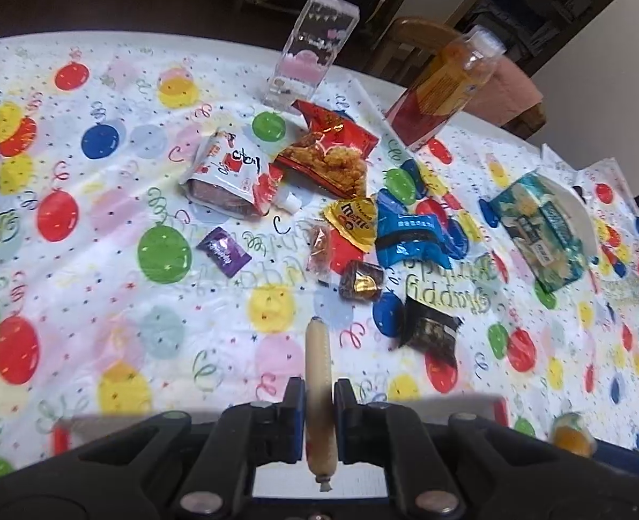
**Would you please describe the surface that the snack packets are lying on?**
They are on a table covered with a festive cloth printed with balloons.

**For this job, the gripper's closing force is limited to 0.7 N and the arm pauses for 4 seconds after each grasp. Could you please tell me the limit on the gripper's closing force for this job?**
The gripper's closing force is limited to 0.7 N.

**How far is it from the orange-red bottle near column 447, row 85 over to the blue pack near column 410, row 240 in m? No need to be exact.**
Just about 0.19 meters.

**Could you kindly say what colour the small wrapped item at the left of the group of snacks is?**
The small wrapped item is purple.

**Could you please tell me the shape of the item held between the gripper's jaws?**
Long, thin and cylindrical

